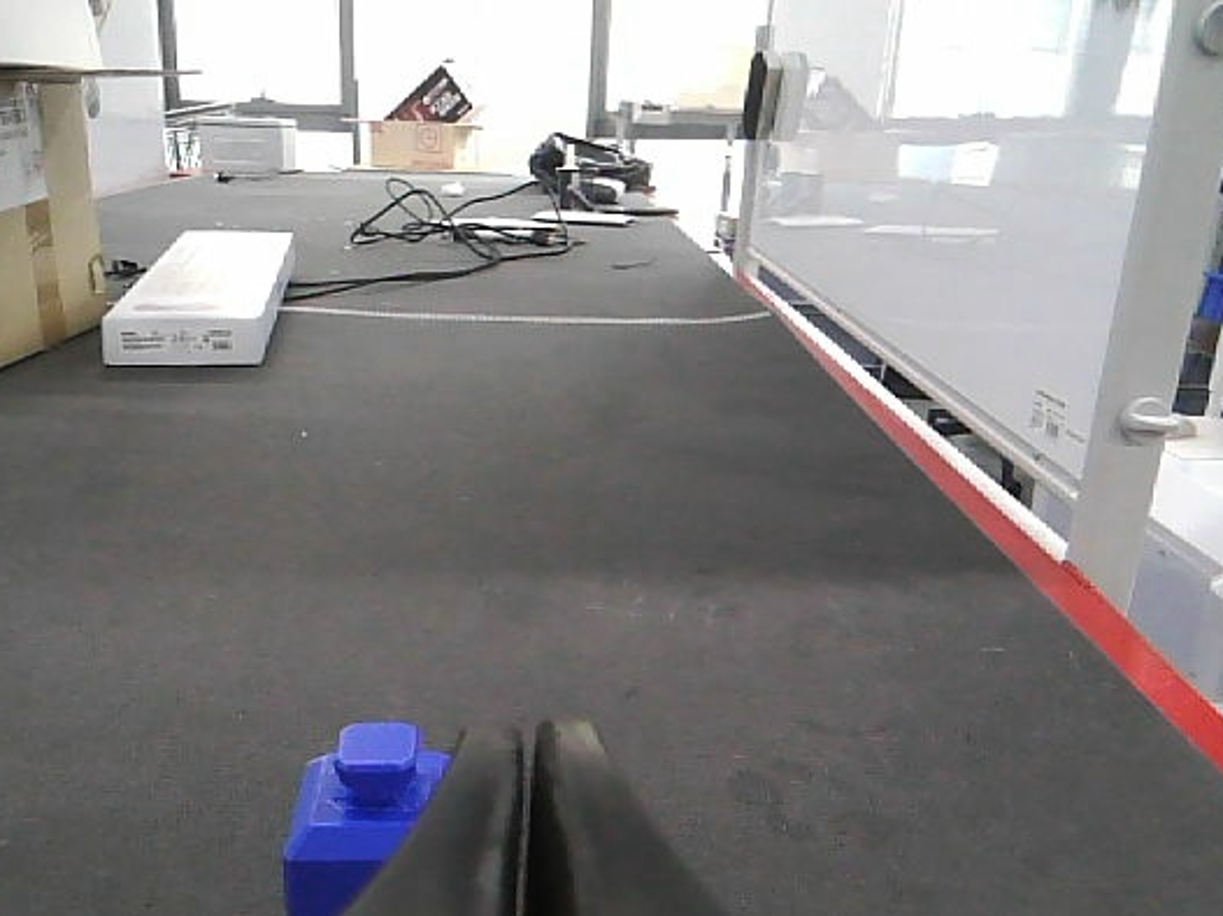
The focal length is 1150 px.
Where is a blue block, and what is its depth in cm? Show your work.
Pixel: (361, 800)
Edges: (284, 886), (420, 730)
Span in the image = √((420 − 284)² + (886 − 730)²) = 207 px
Actual span ≈ 5.2 cm
Distance from the camera = focal length × actual span ÷ span in the image = 1150 × 5.2 ÷ 207 = 28.9 cm
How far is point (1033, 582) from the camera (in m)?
0.64
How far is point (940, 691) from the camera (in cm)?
52.1
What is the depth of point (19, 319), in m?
1.04
